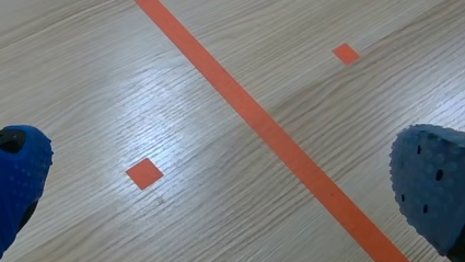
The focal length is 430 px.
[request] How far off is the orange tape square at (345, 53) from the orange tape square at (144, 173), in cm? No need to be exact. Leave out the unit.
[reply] 21
